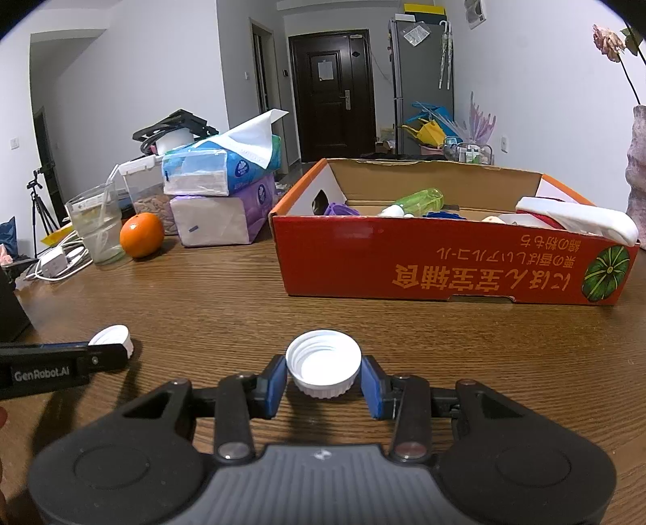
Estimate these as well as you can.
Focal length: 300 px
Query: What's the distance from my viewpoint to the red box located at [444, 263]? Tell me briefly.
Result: I'd estimate 201 mm.
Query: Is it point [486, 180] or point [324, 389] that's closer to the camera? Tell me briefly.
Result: Point [324, 389] is closer.
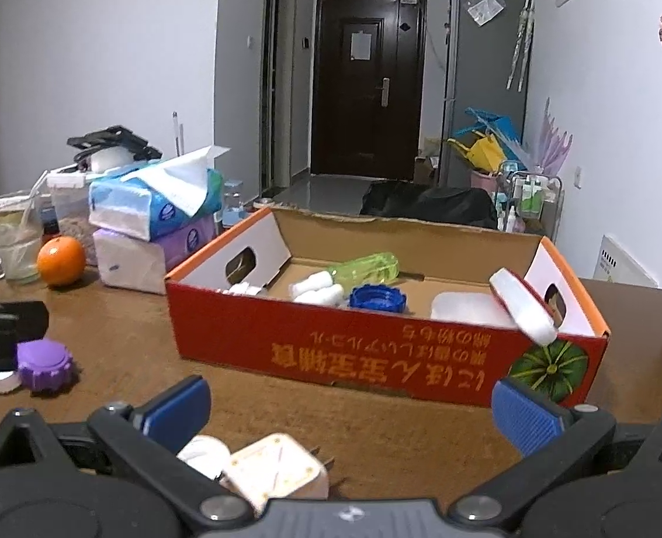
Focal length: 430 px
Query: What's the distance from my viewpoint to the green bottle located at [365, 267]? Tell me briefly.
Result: I'd estimate 460 mm.
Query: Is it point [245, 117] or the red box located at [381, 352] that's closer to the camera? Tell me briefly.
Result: The red box located at [381, 352] is closer.
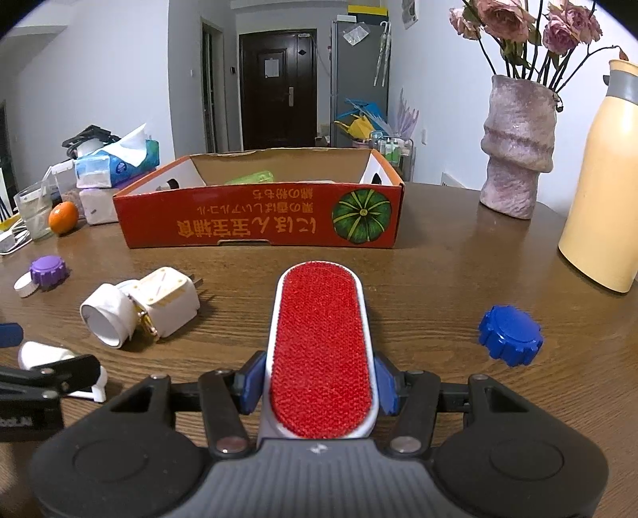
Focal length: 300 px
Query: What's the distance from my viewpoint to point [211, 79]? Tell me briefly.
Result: I'd estimate 2927 mm.
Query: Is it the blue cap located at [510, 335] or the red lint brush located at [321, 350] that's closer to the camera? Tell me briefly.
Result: The red lint brush is closer.
